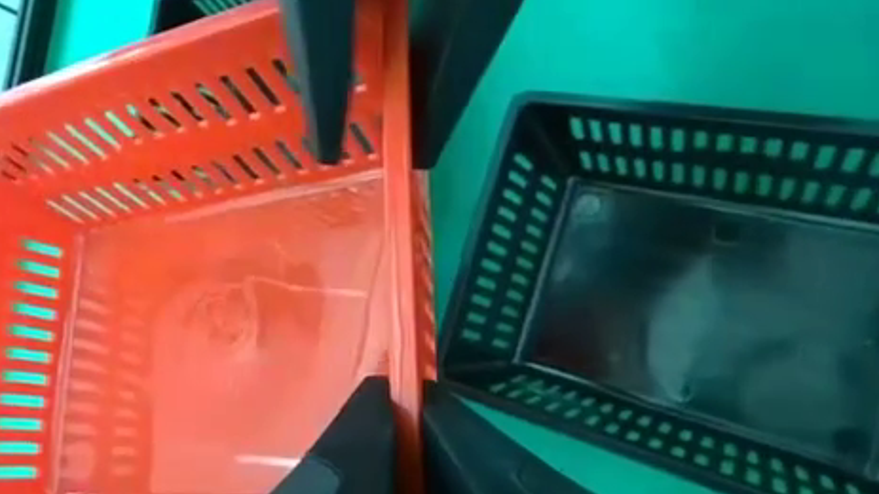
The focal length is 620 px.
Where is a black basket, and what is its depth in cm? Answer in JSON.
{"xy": [779, 209], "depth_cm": 22.0}
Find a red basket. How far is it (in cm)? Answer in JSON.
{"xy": [147, 284], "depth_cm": 19.7}
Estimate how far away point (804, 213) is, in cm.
21.6
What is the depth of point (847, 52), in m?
0.220
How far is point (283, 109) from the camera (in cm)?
15.2
